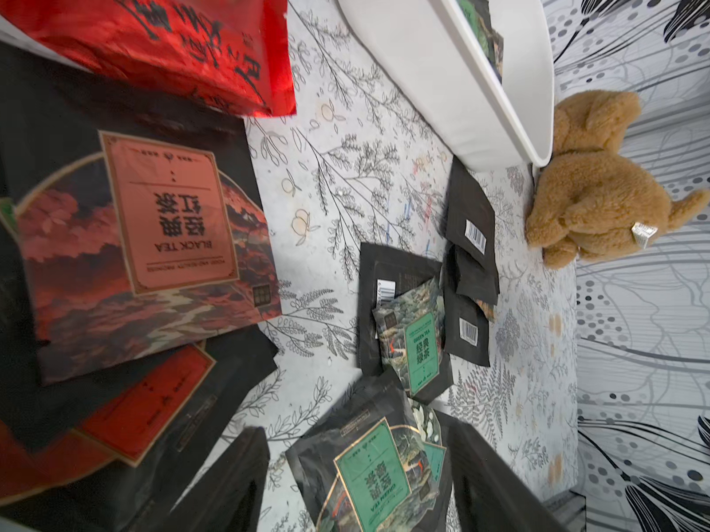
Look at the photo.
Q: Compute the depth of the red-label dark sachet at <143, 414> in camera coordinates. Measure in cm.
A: It's roughly 9.6 cm from the lens.
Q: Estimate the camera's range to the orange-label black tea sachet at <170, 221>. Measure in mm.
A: It's 108 mm away.
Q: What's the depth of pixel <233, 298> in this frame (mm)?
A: 121 mm from the camera.
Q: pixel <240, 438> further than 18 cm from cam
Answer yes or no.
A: no
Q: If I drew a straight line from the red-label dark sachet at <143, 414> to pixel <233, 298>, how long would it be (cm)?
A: My estimate is 4.6 cm.
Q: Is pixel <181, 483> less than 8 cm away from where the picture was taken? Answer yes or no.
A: no
